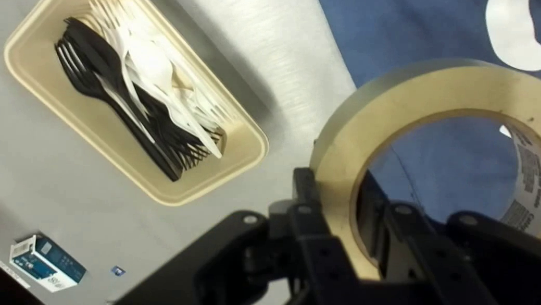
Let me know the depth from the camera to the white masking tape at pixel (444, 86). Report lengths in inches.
5.7 inches

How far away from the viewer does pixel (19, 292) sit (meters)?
0.802 meters

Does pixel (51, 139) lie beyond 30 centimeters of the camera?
yep

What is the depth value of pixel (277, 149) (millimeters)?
413 millimeters

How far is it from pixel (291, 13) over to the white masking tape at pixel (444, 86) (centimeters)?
20.4 centimeters

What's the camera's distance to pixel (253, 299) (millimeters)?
122 millimeters

